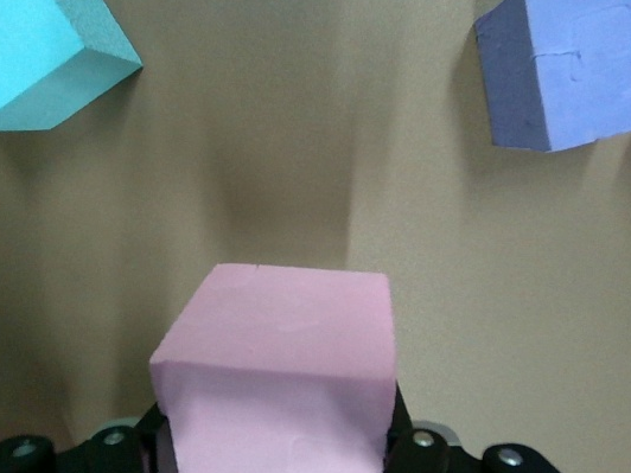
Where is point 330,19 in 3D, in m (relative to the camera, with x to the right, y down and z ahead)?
(0.007, -0.105, 0.221)

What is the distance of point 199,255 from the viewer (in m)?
0.251

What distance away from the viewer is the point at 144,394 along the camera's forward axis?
10.69 inches

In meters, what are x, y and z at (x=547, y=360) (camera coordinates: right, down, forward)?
(0.132, 0.071, 0.261)

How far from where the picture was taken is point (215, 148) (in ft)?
0.778

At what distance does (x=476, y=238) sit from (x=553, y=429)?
0.424 ft

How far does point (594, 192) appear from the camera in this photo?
23.8 cm

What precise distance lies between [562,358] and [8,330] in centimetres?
31.8

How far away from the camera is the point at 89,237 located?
25.0 cm

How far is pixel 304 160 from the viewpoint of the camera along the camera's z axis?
0.779ft

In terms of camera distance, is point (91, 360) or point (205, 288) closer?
point (205, 288)

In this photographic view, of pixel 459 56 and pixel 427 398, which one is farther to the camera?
pixel 427 398

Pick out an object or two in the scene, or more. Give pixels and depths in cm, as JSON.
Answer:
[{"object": "block", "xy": [276, 349], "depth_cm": 12.3}]

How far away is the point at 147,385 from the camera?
270 mm

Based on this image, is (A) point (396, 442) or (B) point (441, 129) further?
(B) point (441, 129)

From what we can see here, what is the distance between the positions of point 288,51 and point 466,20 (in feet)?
0.286

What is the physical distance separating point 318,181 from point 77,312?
0.156 m

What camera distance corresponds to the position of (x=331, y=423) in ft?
0.392
